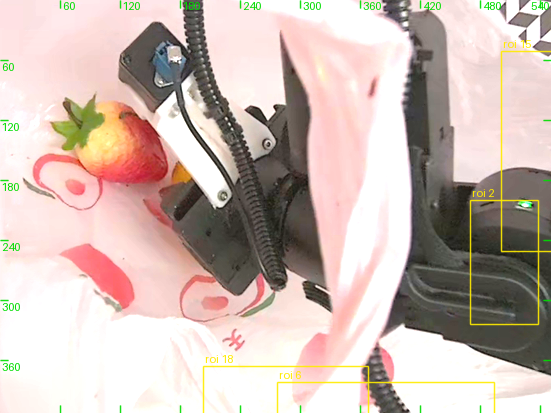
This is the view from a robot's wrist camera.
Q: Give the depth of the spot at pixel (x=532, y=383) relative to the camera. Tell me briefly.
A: Approximately 0.277 meters.
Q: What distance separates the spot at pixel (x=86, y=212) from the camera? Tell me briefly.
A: 0.356 meters.
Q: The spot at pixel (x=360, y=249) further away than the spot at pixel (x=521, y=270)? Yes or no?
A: No
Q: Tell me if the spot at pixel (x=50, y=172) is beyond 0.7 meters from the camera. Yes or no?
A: No
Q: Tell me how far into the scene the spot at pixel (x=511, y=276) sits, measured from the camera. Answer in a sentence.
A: I'd say 0.212 meters.
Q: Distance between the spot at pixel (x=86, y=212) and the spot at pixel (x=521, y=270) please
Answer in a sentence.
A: The distance is about 0.265 meters.
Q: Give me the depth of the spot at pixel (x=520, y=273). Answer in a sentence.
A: Its depth is about 0.211 meters.
